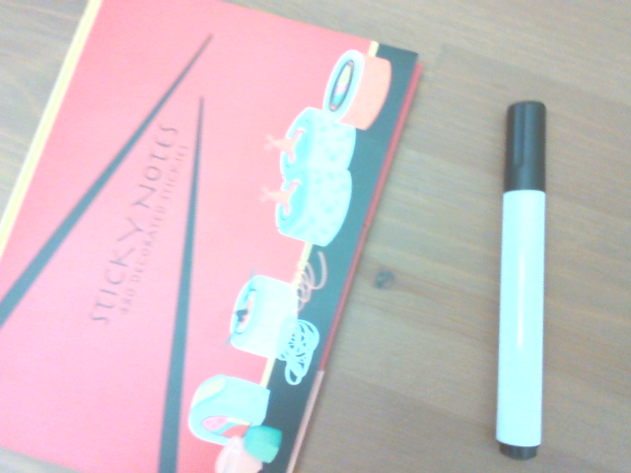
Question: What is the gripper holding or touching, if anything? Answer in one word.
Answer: Nothing

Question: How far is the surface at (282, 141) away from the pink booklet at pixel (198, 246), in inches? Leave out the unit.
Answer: 2.0

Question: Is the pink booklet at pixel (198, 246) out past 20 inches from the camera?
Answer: No.

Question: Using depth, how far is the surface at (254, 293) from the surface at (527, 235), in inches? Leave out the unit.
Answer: 4.0

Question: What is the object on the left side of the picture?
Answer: It is a booklet of sticky notes with sushi drawings on its cover.

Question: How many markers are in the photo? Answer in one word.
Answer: One

